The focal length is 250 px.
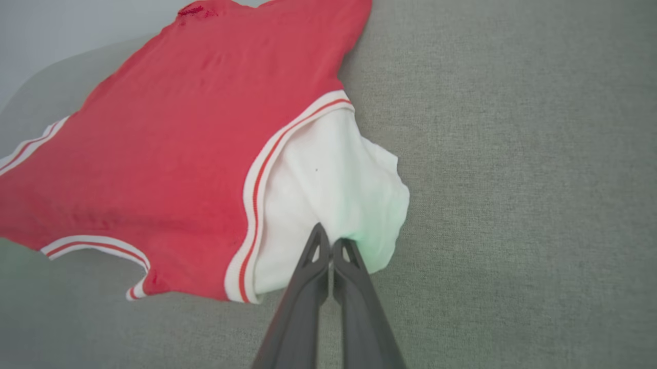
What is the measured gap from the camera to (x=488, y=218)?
0.528 feet

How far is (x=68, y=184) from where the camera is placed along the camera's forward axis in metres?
0.217

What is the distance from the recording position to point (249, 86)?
217 mm

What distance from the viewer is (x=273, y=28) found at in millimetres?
238

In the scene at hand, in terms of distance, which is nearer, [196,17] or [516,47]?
[516,47]

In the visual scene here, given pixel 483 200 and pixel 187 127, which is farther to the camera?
pixel 187 127

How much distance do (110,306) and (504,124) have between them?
0.356 m

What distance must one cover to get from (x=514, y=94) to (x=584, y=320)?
155mm

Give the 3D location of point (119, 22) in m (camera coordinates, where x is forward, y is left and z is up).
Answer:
(0.563, 0.480, 0.376)

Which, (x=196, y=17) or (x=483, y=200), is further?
(x=196, y=17)

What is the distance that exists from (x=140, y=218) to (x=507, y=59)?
1.033 ft

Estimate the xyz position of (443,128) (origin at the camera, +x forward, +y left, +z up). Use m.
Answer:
(0.189, -0.088, 0.041)

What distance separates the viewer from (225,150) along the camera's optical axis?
0.191 meters

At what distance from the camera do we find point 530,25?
0.695 feet

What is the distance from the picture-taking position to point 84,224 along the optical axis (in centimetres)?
20.5

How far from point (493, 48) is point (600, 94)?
8.4cm

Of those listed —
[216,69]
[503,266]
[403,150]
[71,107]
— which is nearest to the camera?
[503,266]

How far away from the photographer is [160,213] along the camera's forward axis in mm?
180

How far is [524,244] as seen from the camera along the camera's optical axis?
15.1 centimetres

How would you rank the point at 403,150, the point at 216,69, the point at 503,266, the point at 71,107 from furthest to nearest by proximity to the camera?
the point at 71,107, the point at 216,69, the point at 403,150, the point at 503,266

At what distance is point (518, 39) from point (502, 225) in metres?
0.167

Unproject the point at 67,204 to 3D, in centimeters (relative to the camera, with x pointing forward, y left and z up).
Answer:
(20.8, 22.1, -1.8)

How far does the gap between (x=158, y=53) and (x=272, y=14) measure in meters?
0.139
